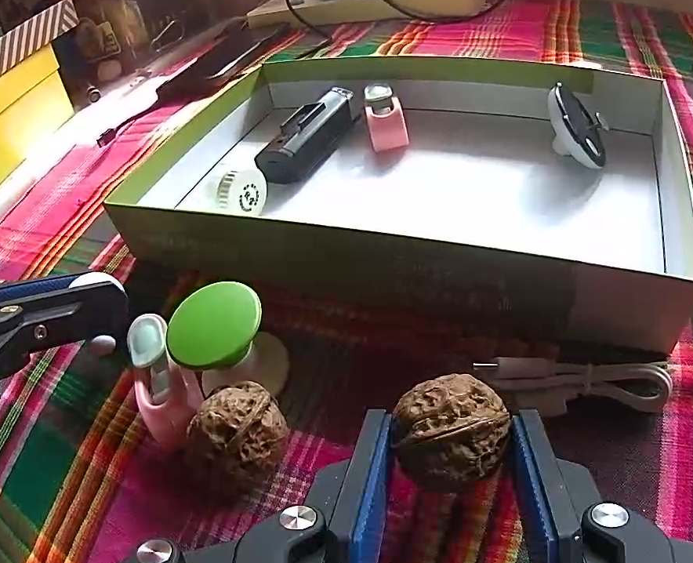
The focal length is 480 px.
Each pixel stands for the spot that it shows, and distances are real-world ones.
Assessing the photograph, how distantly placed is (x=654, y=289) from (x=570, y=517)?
7.9 cm

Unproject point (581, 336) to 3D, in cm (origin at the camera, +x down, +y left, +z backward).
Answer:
(1.8, -7.5, -14.1)

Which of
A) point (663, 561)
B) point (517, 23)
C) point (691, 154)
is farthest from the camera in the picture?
point (517, 23)

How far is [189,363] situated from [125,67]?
557 millimetres

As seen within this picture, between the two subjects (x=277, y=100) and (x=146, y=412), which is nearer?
(x=146, y=412)

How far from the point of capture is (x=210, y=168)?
10.62 inches

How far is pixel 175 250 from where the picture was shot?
207 millimetres

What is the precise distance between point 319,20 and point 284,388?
432mm

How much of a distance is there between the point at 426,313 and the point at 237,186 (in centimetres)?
10.3

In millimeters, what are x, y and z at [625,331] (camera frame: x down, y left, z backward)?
(15, -86, -132)

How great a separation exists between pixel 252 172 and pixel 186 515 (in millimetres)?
146

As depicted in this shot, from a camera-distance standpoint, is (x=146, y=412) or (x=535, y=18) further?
(x=535, y=18)

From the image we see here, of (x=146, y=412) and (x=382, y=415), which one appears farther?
(x=146, y=412)

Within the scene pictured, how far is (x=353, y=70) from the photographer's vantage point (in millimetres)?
268

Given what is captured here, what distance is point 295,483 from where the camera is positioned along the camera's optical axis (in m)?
0.14

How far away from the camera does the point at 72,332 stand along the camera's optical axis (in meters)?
0.15

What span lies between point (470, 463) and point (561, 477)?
2.4cm

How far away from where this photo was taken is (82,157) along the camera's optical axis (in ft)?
1.20

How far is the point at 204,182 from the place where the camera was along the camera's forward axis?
10.34 inches

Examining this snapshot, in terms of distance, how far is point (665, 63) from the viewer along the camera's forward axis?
11.30 inches

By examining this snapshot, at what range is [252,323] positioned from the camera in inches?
5.62

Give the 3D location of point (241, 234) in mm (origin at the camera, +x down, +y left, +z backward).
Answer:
(-17, 40, -177)

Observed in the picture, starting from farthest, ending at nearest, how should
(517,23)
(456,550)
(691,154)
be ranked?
(517,23), (691,154), (456,550)
